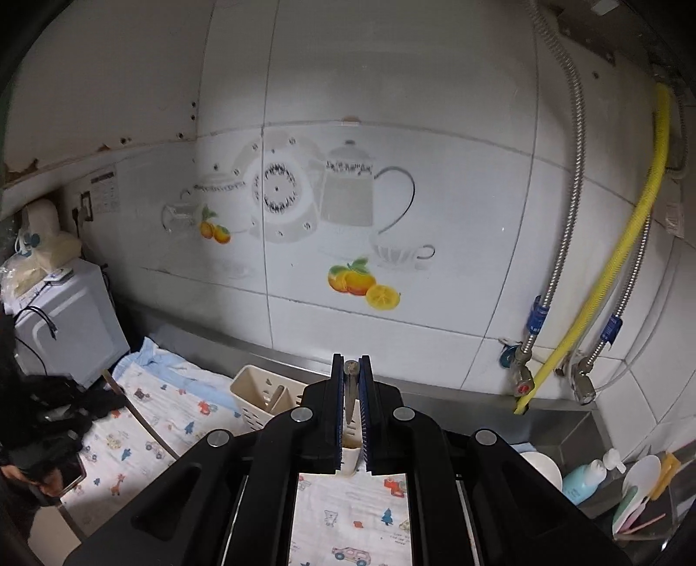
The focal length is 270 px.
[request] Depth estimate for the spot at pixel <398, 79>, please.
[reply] about 22.0 cm
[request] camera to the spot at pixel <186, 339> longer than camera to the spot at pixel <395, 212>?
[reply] yes
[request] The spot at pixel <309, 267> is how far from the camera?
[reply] about 36.2 cm
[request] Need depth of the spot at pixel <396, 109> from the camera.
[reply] about 23.9 cm
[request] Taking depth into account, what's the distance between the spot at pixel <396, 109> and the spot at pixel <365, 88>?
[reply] about 4.4 cm
